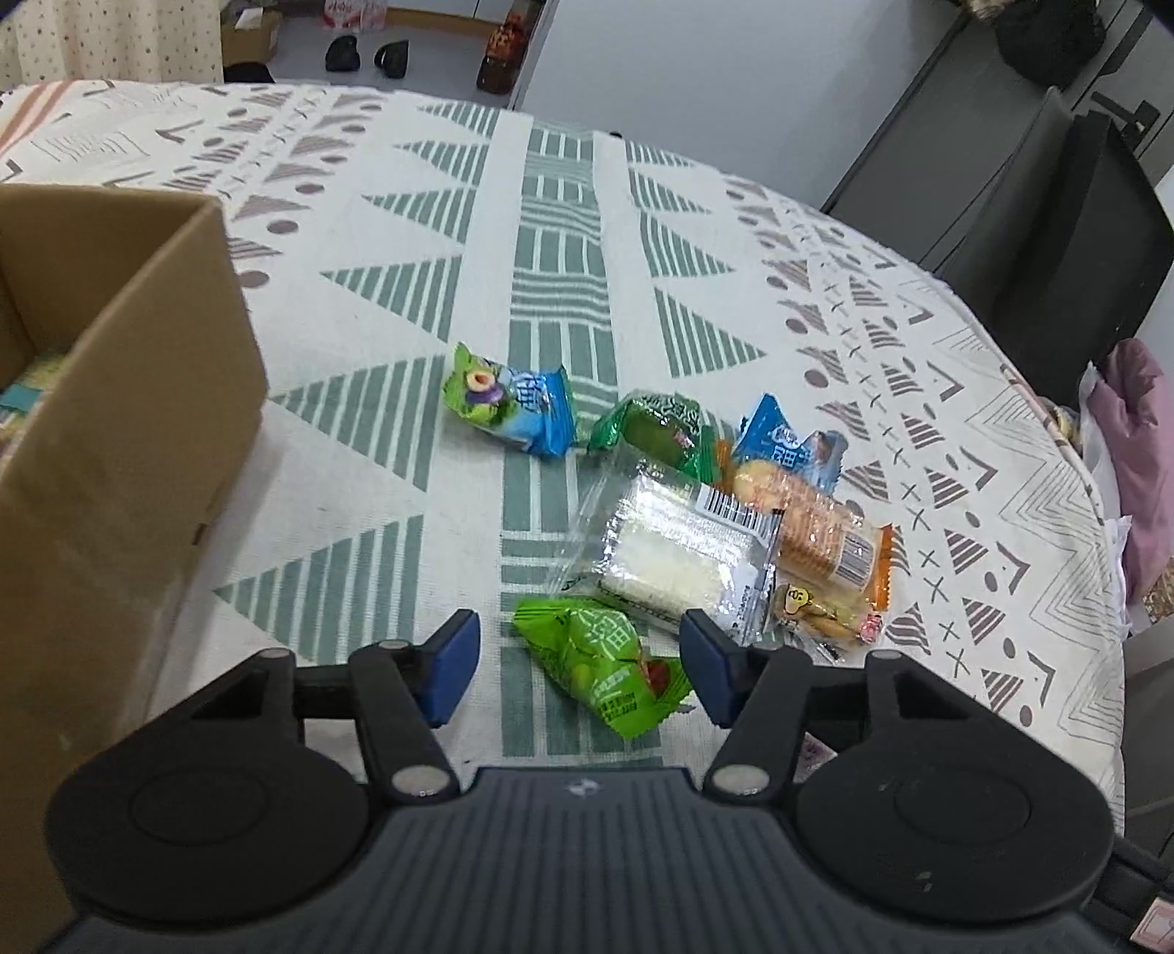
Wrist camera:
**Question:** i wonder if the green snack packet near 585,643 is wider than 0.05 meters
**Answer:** nope

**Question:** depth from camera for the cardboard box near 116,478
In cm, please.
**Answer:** 8.7 centimeters

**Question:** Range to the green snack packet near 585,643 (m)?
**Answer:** 0.150 meters

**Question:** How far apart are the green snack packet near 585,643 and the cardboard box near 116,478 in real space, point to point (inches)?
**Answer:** 5.1 inches

